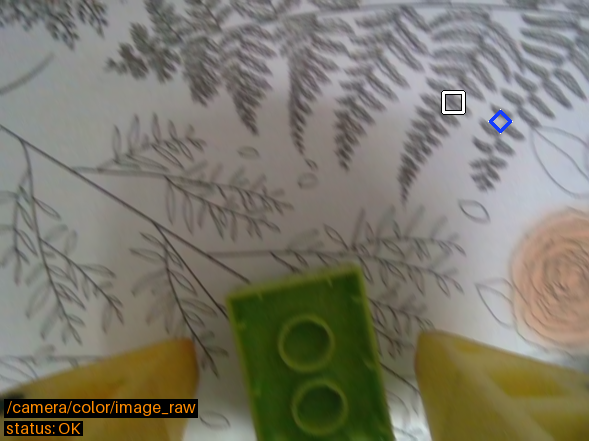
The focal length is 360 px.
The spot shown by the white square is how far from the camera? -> 9.6 cm
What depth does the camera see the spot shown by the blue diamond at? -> 9.7 cm
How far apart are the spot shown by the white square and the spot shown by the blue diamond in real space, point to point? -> 1.4 cm
